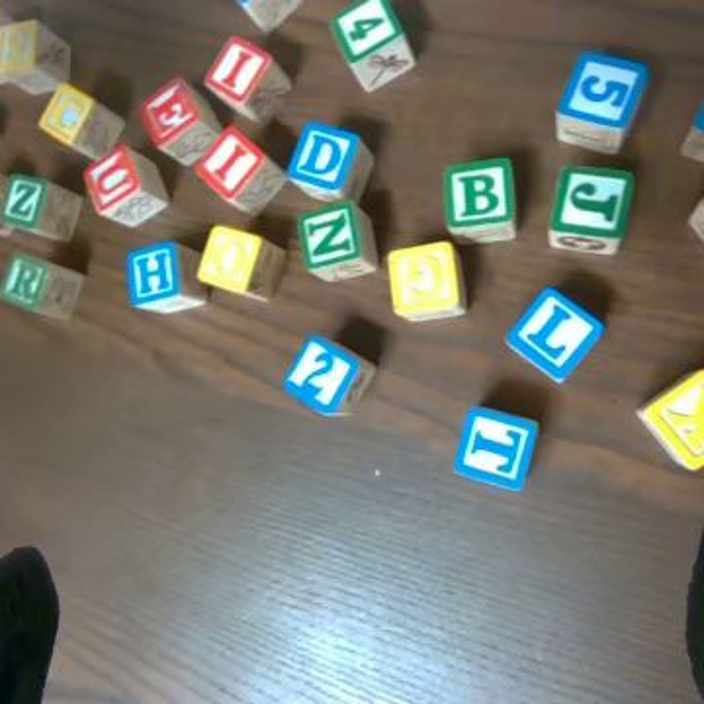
<question>Would it be wrong to say the blue-lettered cube near [558, 331] is in the left half of the picture?</question>
<answer>yes</answer>
<question>Which arrow key, right or left, moves a cursor on this image from the blue-lettered cube near [558, 331] toward the yellow cube near [427, 274]?</question>
<answer>left</answer>
